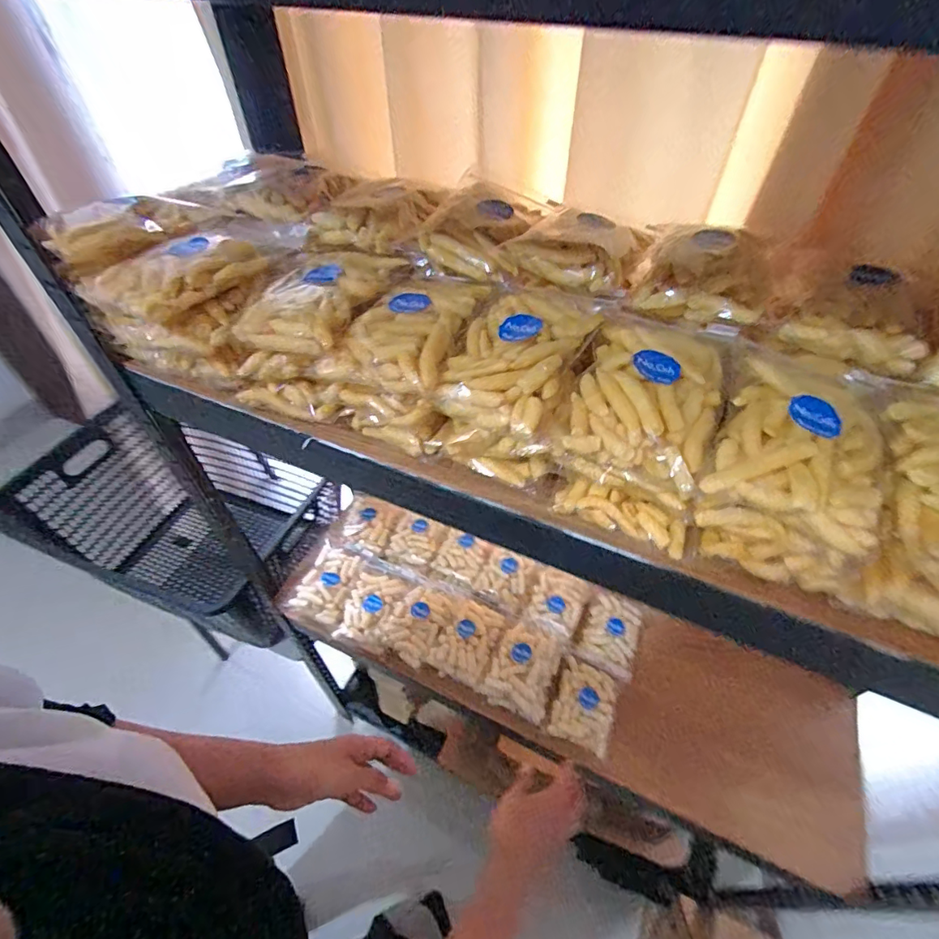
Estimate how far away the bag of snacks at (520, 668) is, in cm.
73.4
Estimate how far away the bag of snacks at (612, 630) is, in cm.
79.0
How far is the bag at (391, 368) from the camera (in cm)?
36.8
